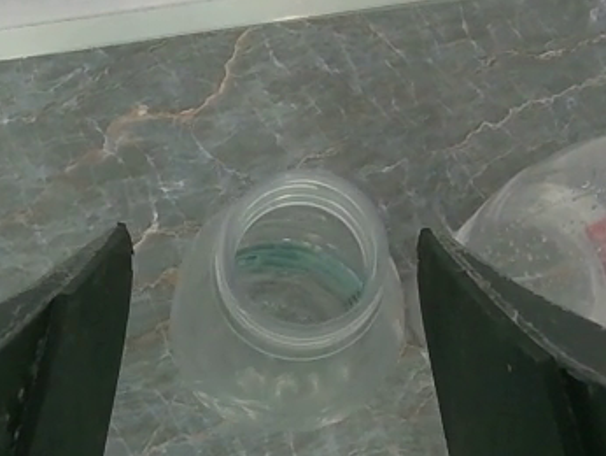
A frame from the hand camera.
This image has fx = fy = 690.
Operator: From where this photo was taken, how far away is the spot at pixel (x=48, y=221)? Round it. Answer in a sentence.
Robot: The camera is 34cm from the spot at pixel (x=48, y=221).
Operator: For this image, determine the depth of the spot at pixel (x=372, y=92). Round it. Tell me briefly.
Robot: About 37cm.
Operator: Which sits further from the lens, the spot at pixel (x=591, y=367) or the spot at pixel (x=200, y=176)? Answer in a sentence.
Robot: The spot at pixel (x=200, y=176) is the farther one.
Operator: I need to know which of the spot at pixel (x=116, y=249) and the spot at pixel (x=465, y=302) is farther from the camera. Answer in a sentence.
Robot: It would be the spot at pixel (x=116, y=249).
Operator: What's the distance to the spot at pixel (x=580, y=181) from the camera position? Round it. Tell me briefly.
Robot: 18cm or so.
